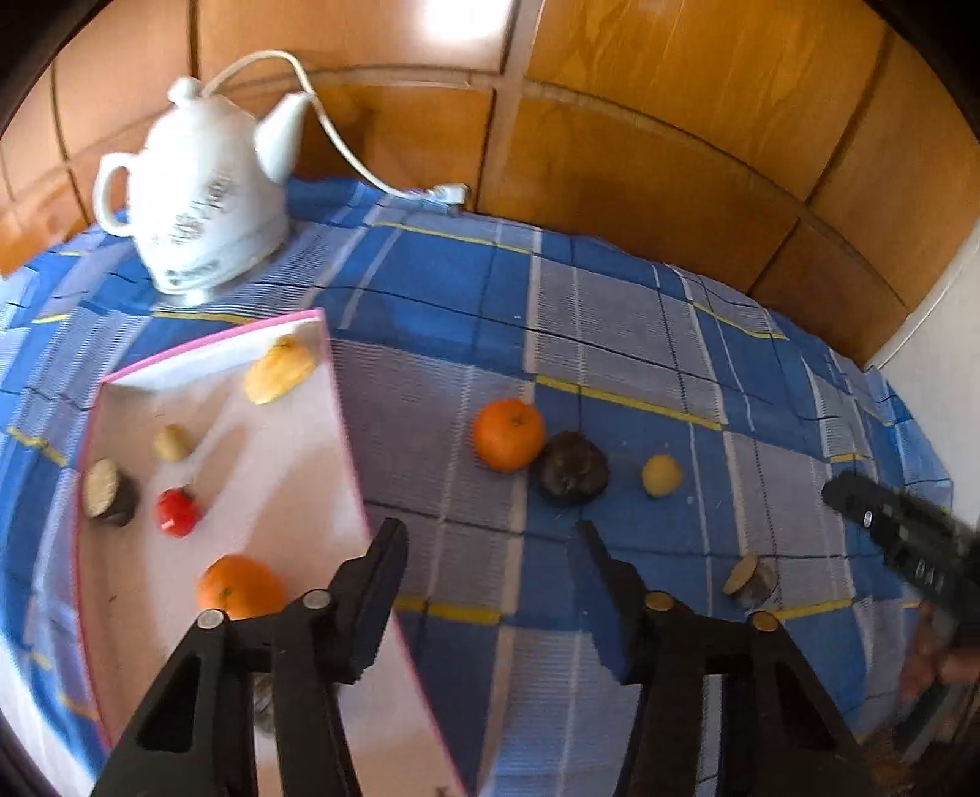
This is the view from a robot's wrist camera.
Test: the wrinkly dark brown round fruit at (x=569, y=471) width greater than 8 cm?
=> no
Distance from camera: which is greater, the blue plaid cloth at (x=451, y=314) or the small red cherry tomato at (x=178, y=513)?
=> The blue plaid cloth is the farther one.
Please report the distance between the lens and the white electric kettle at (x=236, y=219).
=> Close to 21.4 cm.
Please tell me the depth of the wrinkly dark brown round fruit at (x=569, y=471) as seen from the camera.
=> About 20.0 cm.
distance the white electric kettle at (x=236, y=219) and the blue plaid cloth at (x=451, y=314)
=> ~19.7 cm
